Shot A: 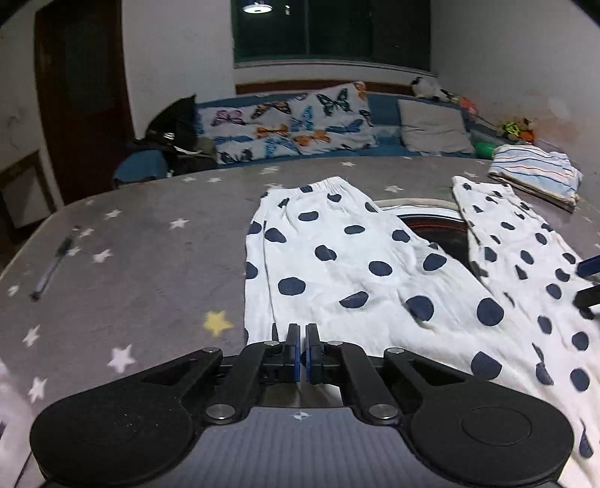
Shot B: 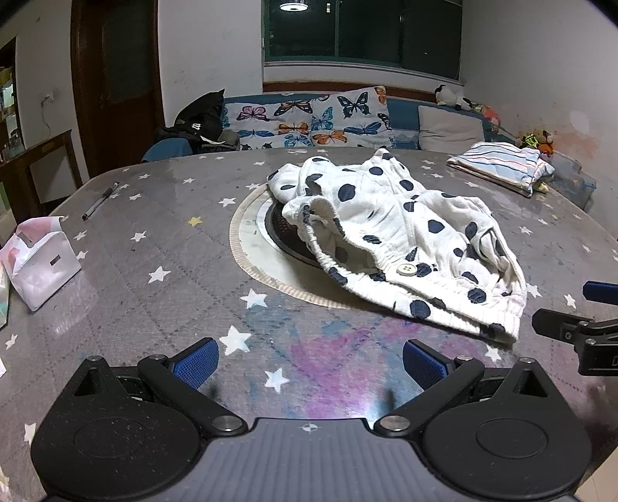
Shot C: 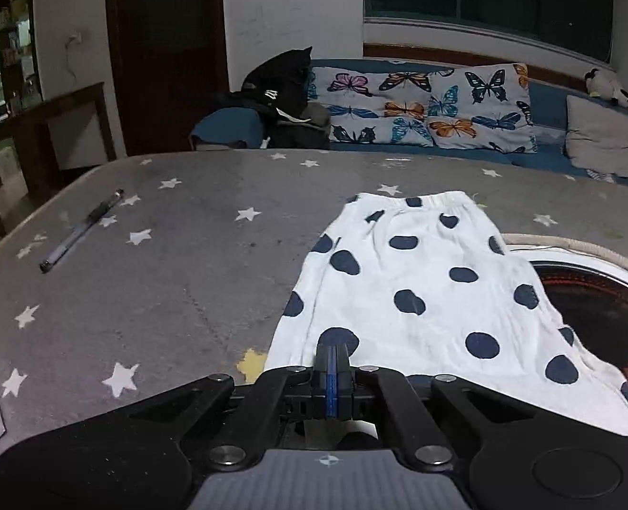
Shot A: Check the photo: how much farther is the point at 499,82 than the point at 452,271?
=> Approximately 133.0 centimetres
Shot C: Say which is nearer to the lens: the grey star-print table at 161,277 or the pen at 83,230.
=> The grey star-print table
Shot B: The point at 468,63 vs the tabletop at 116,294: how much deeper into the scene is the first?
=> Approximately 190.3 centimetres
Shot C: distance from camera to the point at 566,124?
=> Approximately 151.7 centimetres
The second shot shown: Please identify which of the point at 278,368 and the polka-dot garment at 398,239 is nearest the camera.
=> The point at 278,368
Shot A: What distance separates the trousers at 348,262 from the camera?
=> Approximately 21.4 centimetres
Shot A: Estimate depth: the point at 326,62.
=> Approximately 206.8 centimetres
